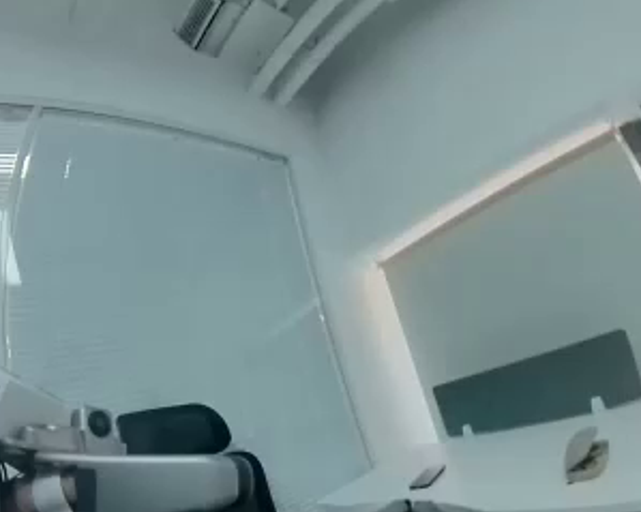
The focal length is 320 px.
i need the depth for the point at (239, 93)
Looks like 1.838 metres.
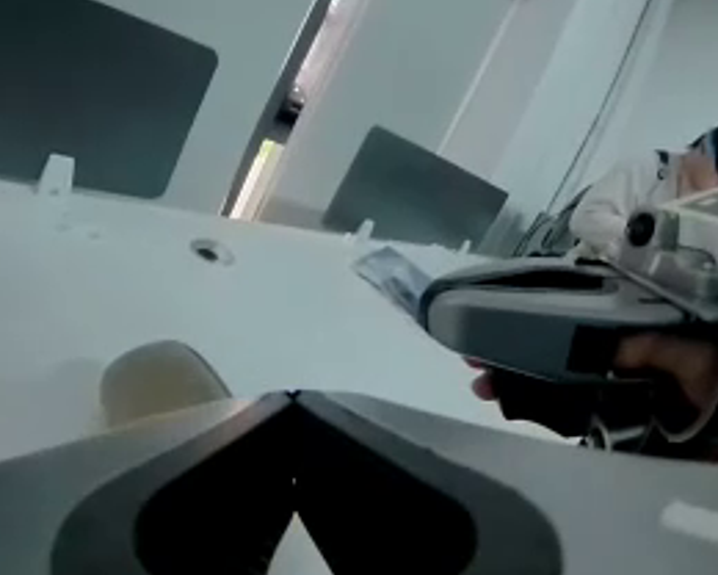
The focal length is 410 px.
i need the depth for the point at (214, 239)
Looks like 0.591 metres.
